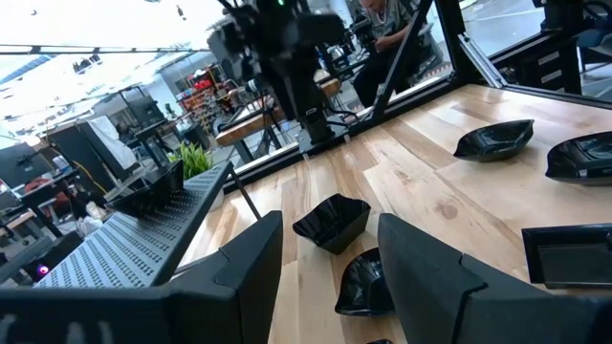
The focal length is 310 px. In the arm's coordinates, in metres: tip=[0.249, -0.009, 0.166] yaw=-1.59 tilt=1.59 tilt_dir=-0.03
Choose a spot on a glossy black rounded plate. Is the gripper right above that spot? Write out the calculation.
Glossy black rounded plate: at (491, 143)
Where the gripper would land: below the picture
Offset right in the picture ≈ 0.197 m
Offset up in the picture ≈ 0.311 m
Picture right, in the arm's axes = (cos(yaw), sin(yaw)) = (cos(-1.59), sin(-1.59)) = (-0.019, -1.000)
Picture up, in the arm's axes = (-sin(yaw), cos(yaw)) = (1.000, -0.019)
Move = offset right × picture right + offset up × picture up = 0.197 × (-0.019, -1.000) + 0.311 × (1.000, -0.019) = (0.307, -0.203) m
Target = tip + move = (0.249, -0.009) + (0.307, -0.203) = (0.556, -0.212) m
Length of the move = √(0.307² + (-0.203)²) = 0.368 m
Lined up (within 0.02 m)? 0.368 ≥ 0.02, so no
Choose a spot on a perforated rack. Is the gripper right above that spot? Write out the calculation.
Perforated rack: at (128, 256)
Where the gripper would land: below the picture
Offset right in the picture ≈ -0.238 m
Offset up in the picture ≈ 0.180 m
Picture right, in the arm's axes = (cos(yaw), sin(yaw)) = (cos(-1.59), sin(-1.59)) = (-0.019, -1.000)
Picture up, in the arm's axes = (-sin(yaw), cos(yaw)) = (1.000, -0.019)
Move = offset right × picture right + offset up × picture up = -0.238 × (-0.019, -1.000) + 0.180 × (1.000, -0.019) = (0.185, 0.235) m
Target = tip + move = (0.249, -0.009) + (0.185, 0.235) = (0.434, 0.226) m
Length of the move = √(0.185² + 0.235²) = 0.299 m
Lined up (within 0.02 m)? 0.299 ≥ 0.02, so no
